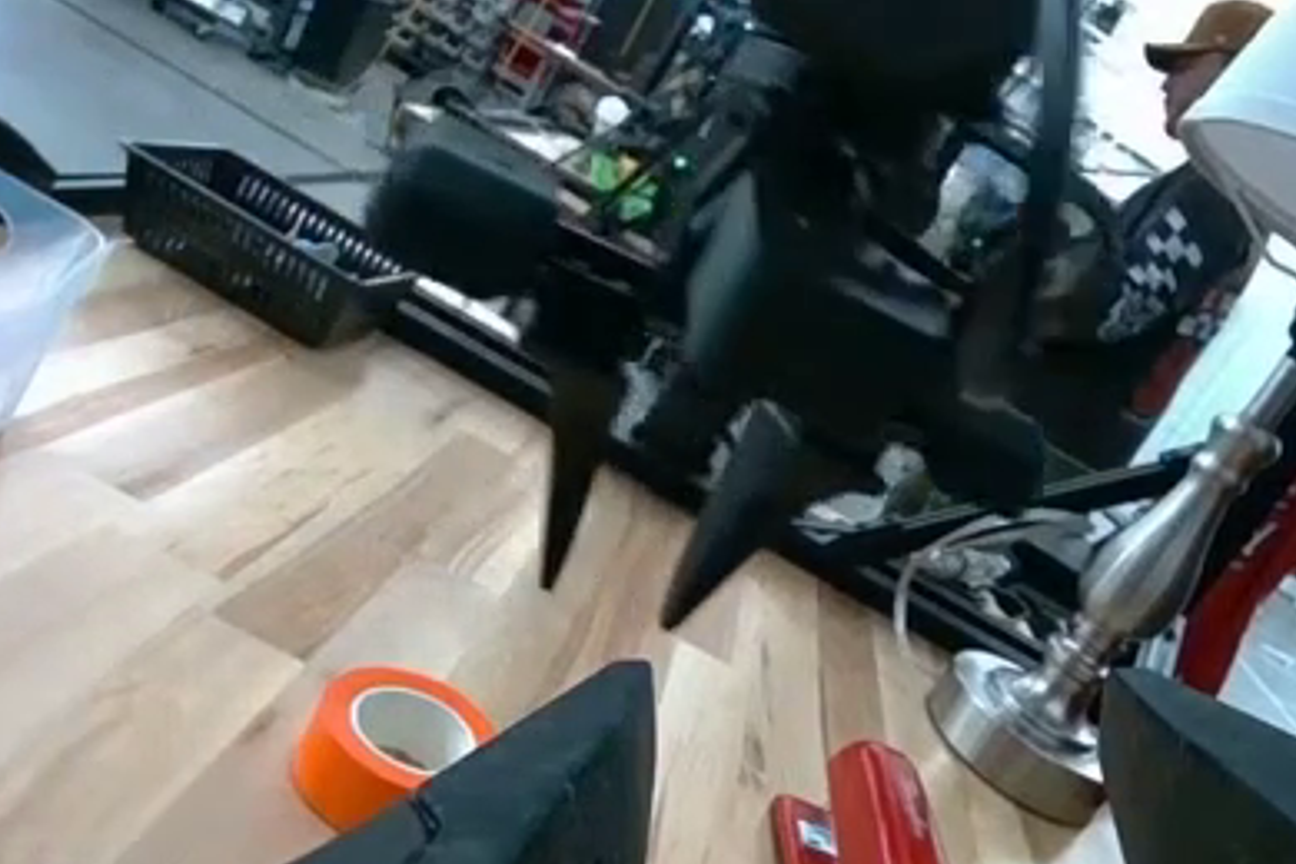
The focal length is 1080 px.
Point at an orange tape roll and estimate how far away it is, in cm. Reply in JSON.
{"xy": [397, 722], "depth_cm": 36.9}
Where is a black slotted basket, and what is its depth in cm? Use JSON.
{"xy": [220, 217], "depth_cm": 60.7}
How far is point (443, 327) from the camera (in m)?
0.75
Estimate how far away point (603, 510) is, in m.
0.68
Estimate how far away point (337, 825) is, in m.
0.34
